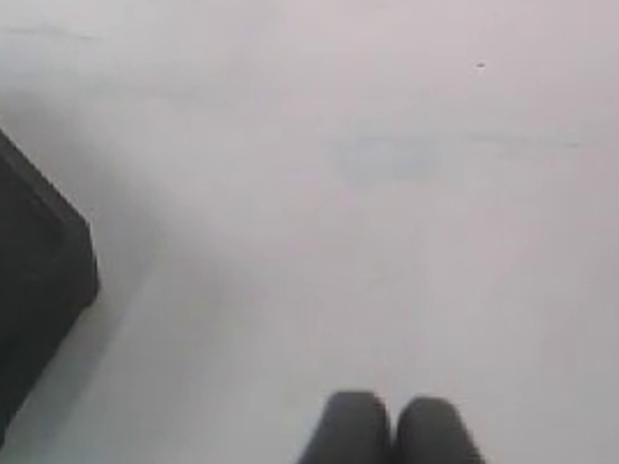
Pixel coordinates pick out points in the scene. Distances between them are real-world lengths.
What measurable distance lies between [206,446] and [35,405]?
60 mm

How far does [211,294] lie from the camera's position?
0.404 m

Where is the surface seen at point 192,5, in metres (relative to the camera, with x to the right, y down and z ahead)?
(-0.062, -0.120, 0.605)

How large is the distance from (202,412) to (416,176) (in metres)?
0.145

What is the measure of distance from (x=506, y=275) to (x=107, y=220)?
0.157 meters

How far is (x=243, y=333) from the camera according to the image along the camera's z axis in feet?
1.263

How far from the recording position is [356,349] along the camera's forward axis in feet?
1.224

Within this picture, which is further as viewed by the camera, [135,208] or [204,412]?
[135,208]

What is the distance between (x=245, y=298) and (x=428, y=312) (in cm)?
6.4

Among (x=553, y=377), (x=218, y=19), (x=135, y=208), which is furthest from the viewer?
(x=218, y=19)

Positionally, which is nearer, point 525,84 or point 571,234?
point 571,234

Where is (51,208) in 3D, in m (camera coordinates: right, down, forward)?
(-0.091, -0.008, 0.413)

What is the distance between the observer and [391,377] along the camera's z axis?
36.2cm

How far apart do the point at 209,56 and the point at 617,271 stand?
24.5 cm

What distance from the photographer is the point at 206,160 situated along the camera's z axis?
0.477m

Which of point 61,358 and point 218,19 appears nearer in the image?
point 61,358

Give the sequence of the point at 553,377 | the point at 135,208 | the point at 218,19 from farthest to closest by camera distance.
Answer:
the point at 218,19 → the point at 135,208 → the point at 553,377

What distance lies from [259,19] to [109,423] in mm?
283

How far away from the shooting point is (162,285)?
41.1 centimetres

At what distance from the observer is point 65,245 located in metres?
0.395

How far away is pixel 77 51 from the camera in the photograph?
0.571 metres

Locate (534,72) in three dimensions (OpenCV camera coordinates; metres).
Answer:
(0.103, -0.073, 0.515)

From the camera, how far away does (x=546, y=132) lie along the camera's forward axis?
0.472m
